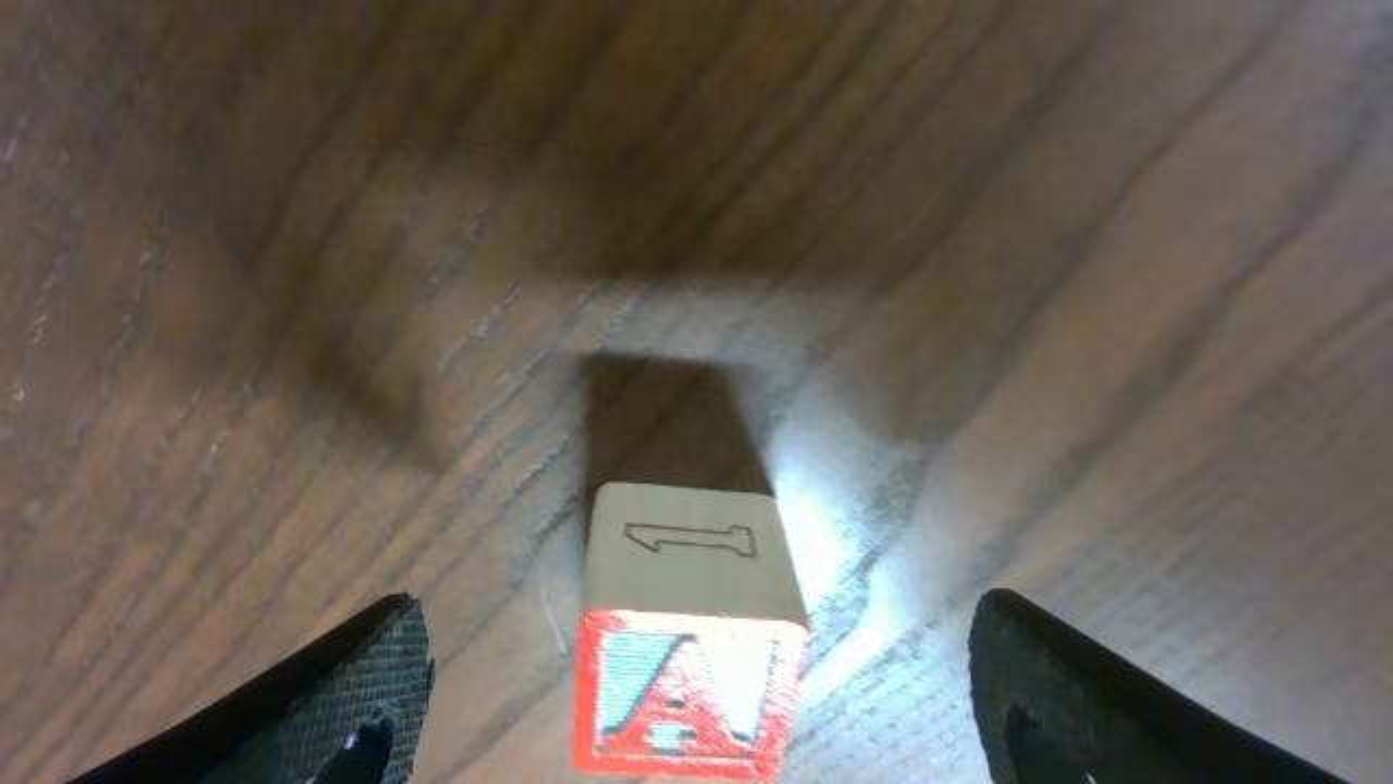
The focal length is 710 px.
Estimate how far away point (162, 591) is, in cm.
12.1
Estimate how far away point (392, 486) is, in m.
0.114
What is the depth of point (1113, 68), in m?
0.093
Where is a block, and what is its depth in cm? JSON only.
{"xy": [693, 623], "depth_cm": 8.8}
